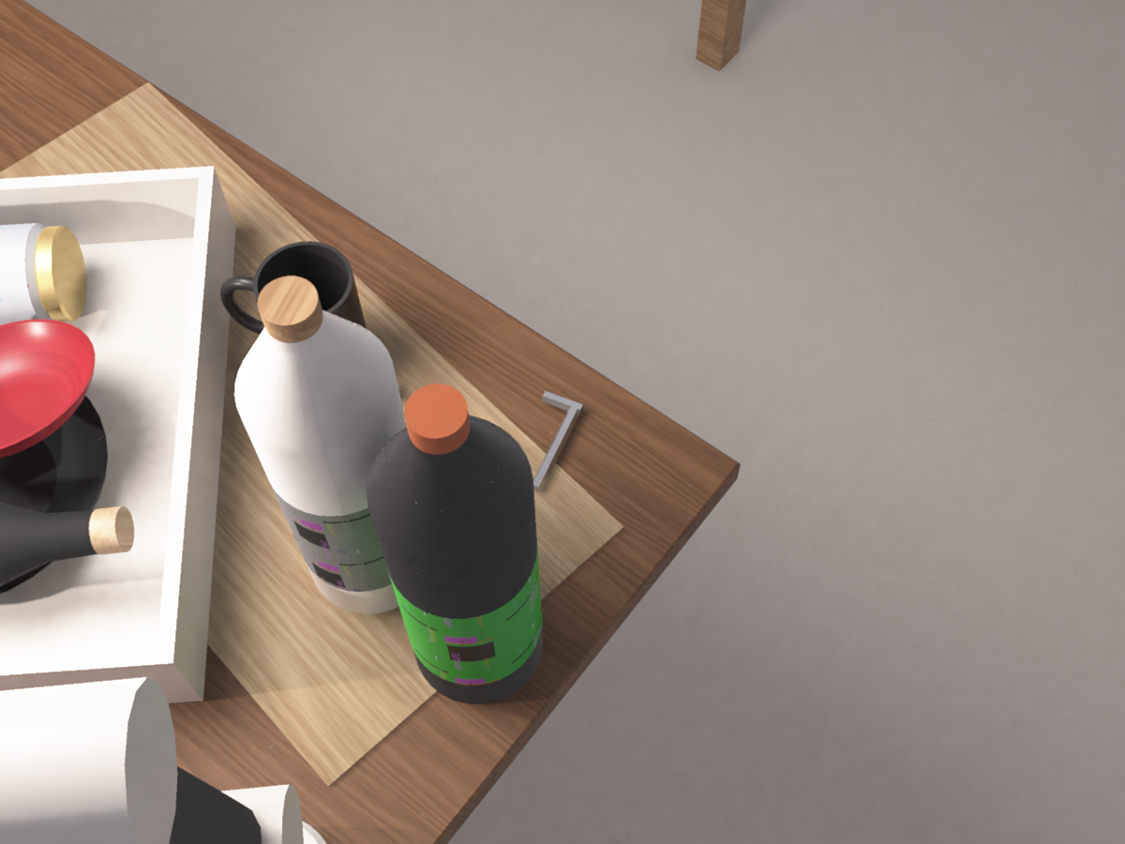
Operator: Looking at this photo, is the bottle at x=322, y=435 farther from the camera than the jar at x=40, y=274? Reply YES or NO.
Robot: NO.
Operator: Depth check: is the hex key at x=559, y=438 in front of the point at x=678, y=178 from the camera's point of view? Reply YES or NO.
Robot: YES.
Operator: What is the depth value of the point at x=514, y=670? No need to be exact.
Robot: The point at x=514, y=670 sits about 0.83 m away.
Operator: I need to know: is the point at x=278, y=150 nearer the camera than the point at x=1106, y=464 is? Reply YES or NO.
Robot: NO.
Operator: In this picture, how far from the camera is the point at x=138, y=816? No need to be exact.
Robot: Roughly 0.43 m.
